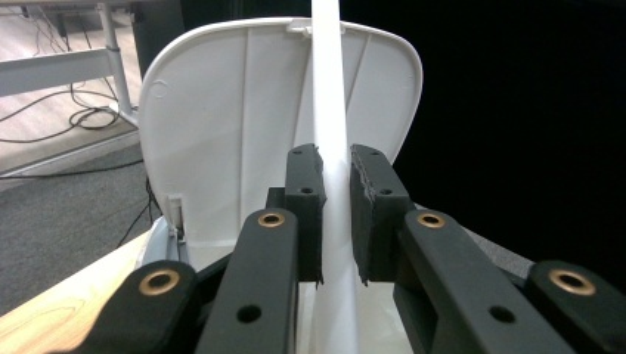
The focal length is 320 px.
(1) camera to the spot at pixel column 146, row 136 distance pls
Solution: 0.151 meters
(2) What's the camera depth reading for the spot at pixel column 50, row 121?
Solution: 1.692 meters
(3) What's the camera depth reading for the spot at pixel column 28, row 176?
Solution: 1.365 meters
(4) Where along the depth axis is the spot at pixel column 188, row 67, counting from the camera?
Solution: 0.142 meters
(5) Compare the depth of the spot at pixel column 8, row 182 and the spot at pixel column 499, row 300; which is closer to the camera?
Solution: the spot at pixel column 499, row 300
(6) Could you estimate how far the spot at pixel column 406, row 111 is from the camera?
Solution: 0.209 meters
